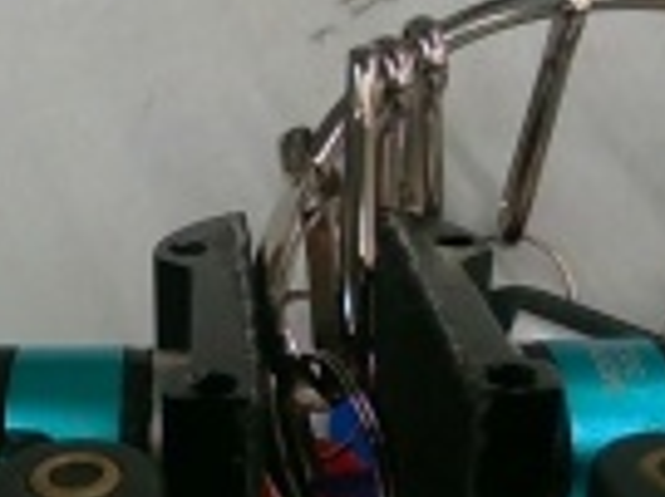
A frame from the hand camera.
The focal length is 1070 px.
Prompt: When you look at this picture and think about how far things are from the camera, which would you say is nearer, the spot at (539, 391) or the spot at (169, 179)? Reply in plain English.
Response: The spot at (539, 391) is closer to the camera.

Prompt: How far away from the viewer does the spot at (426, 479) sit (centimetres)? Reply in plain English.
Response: Estimated at 9.0 cm.

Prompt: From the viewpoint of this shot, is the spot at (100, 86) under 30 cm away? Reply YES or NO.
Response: YES.

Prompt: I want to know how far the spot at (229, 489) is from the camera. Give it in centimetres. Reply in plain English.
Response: Around 7.9 cm.

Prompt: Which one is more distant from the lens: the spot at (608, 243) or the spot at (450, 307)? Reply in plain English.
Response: I think the spot at (608, 243).

